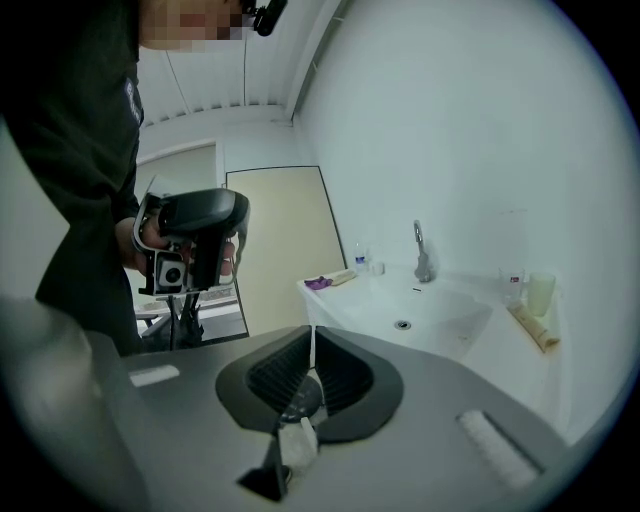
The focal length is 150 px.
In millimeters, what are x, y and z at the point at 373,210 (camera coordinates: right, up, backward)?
(337, 267, -878)

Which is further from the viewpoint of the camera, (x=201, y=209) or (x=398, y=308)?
(x=398, y=308)

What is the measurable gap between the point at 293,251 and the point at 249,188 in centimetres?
69.4

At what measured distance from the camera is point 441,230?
1.705 ft

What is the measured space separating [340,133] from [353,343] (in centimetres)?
134.7

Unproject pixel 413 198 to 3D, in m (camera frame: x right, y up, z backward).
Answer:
(0.441, 0.258, -0.613)

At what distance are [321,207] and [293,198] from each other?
267mm

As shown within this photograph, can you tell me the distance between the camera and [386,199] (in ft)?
2.516

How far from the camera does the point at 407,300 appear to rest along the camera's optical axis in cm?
58.8

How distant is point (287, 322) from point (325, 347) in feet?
3.871

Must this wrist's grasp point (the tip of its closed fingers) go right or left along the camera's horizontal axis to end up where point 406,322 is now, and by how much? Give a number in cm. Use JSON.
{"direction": "right", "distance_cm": 37.1}

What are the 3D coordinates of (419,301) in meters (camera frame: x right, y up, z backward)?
(0.414, -0.195, -0.538)

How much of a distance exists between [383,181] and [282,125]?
6.043 feet

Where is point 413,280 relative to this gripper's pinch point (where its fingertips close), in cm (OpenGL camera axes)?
(44.1, -6.8, -51.3)

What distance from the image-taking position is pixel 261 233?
3.889 ft

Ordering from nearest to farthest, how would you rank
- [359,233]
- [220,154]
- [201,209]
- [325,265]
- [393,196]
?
[201,209] < [393,196] < [359,233] < [325,265] < [220,154]

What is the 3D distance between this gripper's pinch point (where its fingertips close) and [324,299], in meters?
0.643

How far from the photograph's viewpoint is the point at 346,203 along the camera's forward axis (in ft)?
3.713

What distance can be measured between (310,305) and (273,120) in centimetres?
235.3

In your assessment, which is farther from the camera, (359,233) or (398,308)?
(359,233)

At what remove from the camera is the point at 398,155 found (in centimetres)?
62.0

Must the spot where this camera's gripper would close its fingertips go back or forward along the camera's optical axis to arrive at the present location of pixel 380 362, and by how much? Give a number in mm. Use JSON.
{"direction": "back", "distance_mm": 47}

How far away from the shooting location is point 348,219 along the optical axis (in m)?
1.153

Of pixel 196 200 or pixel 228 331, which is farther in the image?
pixel 228 331

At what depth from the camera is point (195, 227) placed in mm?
105

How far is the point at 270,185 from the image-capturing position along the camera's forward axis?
126.8 centimetres

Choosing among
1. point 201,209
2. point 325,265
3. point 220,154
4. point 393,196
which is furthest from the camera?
point 220,154
